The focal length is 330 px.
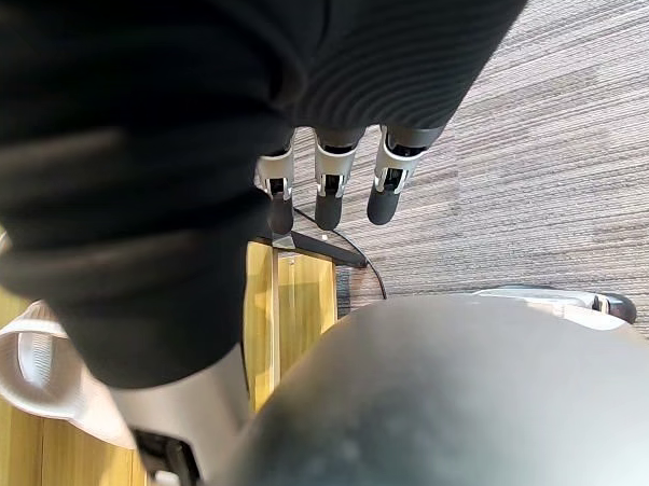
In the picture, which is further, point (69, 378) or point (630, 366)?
point (69, 378)

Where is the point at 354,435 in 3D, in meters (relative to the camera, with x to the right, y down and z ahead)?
(0.007, 0.043, 0.070)

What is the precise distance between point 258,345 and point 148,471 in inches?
14.12

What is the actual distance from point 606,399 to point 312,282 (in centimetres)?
46.9

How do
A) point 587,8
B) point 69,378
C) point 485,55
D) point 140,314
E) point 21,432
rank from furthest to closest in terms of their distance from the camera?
point 587,8 > point 21,432 > point 69,378 > point 485,55 > point 140,314

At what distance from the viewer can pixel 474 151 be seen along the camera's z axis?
0.558 m

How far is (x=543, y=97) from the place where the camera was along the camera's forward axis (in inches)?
20.59

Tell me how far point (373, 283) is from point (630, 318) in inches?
14.03

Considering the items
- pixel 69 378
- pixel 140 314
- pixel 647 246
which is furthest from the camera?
pixel 647 246

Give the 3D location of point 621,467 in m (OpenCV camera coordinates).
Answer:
(0.069, 0.052, 0.073)

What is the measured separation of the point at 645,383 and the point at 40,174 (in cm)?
15.3

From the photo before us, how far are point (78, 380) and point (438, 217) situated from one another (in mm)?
540

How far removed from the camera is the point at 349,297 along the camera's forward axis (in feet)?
2.088

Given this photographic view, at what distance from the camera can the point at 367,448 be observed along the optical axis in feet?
0.221

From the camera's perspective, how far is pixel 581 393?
8.7cm

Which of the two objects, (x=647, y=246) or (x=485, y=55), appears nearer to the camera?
(x=485, y=55)

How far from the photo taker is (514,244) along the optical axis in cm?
50.6

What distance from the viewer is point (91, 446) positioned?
0.959 feet

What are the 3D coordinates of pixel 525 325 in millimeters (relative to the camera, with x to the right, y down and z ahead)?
(70, 29, 114)

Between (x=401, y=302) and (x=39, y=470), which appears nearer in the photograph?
(x=401, y=302)

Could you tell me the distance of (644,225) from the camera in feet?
1.445

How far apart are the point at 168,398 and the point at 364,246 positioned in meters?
0.593

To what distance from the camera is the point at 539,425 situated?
75 millimetres
